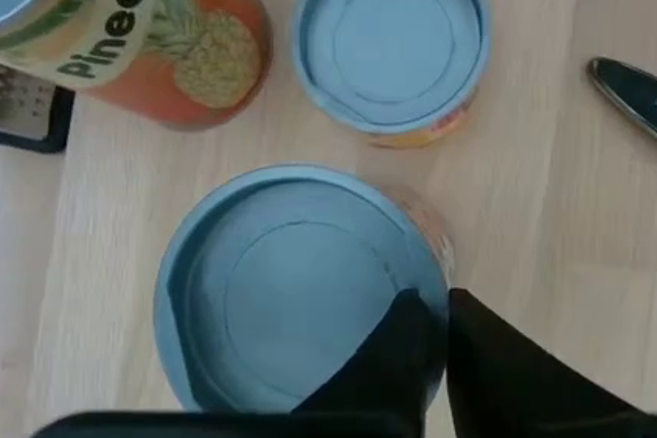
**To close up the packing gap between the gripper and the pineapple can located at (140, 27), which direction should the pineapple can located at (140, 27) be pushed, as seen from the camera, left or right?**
Right

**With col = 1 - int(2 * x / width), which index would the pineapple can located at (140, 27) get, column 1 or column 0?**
Column 1

